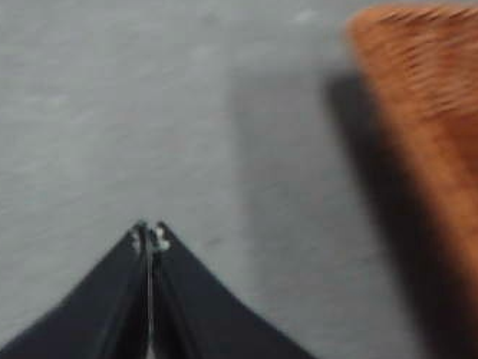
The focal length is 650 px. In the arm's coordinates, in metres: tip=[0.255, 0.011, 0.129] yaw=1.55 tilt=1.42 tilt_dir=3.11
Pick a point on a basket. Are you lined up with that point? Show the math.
Basket: pixel (462, 127)
Spot straight below the gripper: below the image
Gap right in the image ≈ 0.180 m
Gap up in the image ≈ 0.216 m
Image right, in the arm's axes = (cos(yaw), sin(yaw)) = (cos(1.55), sin(1.55)) = (0.021, 1.000)
Image up, in the arm's axes = (-sin(yaw), cos(yaw)) = (-1.000, 0.021)
Move = gap right · image right + gap up · image up = 0.180 · (0.021, 1.000) + 0.216 · (-1.000, 0.021) = (-0.212, 0.185) m
Goal = tip + move = (0.255, 0.011) + (-0.212, 0.185) = (0.043, 0.196) m
Distance to move = √((-0.212)² + 0.185²) = 0.281 m
Lined up (within 0.02 m)? 0.281 ≥ 0.02, so no
